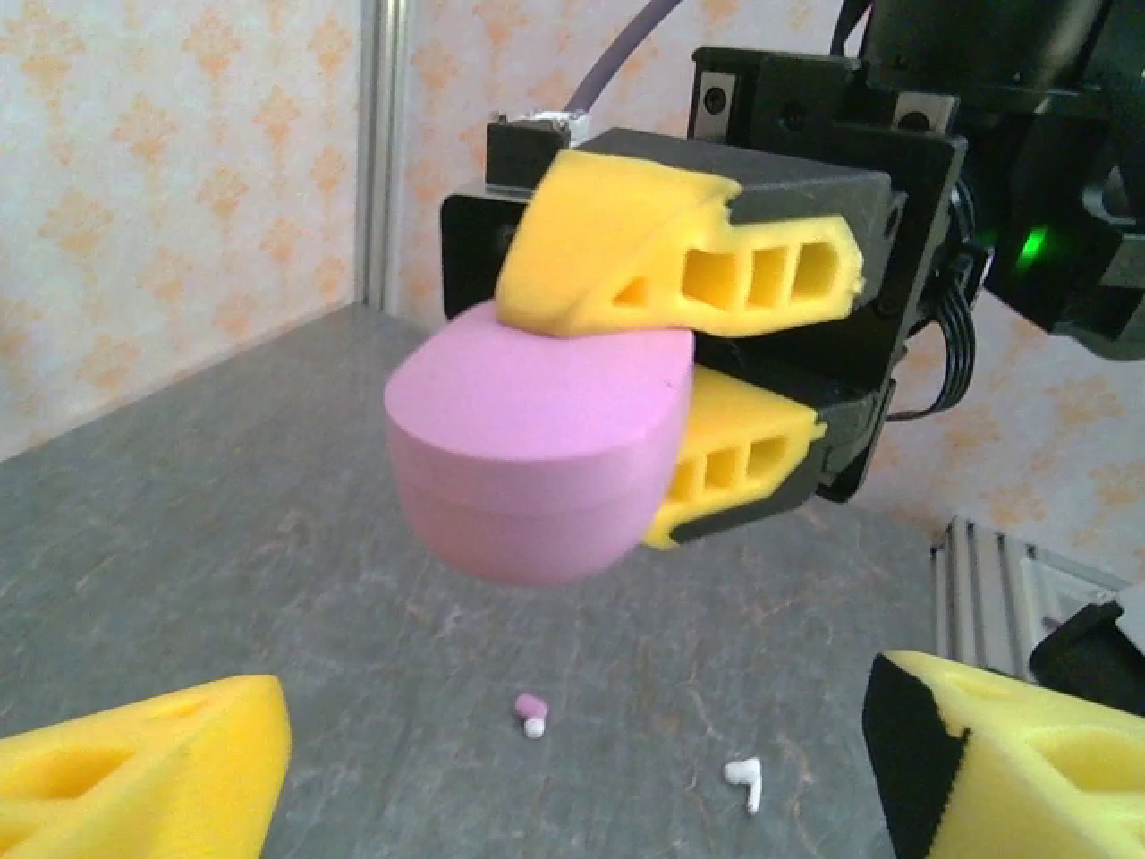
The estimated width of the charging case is 3.9cm.
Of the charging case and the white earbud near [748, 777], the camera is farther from the white earbud.
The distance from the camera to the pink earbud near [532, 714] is 43.6cm.
